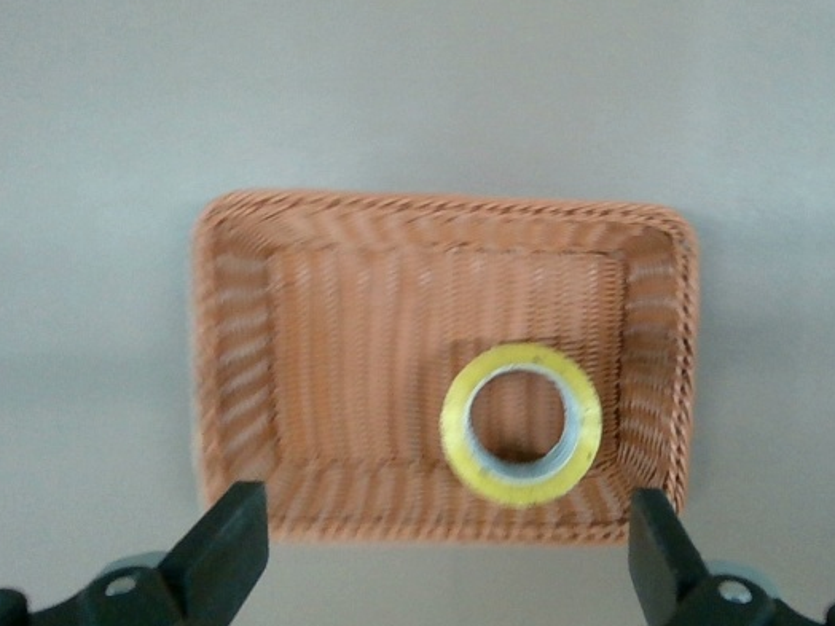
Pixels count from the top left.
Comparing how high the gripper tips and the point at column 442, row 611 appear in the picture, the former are higher.
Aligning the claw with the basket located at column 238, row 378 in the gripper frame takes 17.1 cm to the left and 2.8 cm down.
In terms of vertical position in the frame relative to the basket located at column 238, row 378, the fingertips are further down.
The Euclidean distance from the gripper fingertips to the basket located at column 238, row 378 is 32.8 cm.
